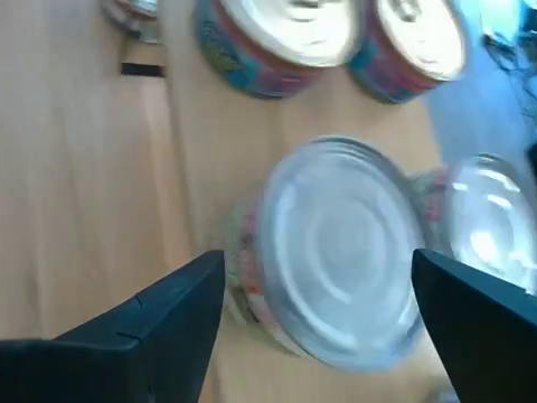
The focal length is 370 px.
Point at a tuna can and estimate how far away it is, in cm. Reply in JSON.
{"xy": [273, 40], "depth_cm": 16.9}
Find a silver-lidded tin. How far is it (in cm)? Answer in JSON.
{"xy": [479, 214], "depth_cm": 18.3}
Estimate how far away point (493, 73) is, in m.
2.511
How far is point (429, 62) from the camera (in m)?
0.228
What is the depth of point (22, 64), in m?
0.283
